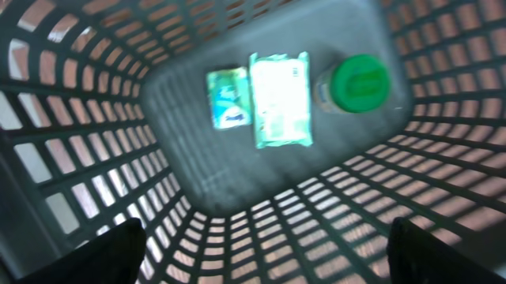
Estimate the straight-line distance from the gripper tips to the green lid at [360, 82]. 251 mm
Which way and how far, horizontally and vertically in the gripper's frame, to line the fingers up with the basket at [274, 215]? 25 mm to the right / 148 mm down
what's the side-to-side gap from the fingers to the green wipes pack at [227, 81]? 35 mm to the left
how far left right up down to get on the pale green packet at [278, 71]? 33 mm to the right / 7 mm up
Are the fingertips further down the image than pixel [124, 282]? no
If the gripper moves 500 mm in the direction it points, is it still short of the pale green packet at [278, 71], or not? no
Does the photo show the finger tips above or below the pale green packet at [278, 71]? below
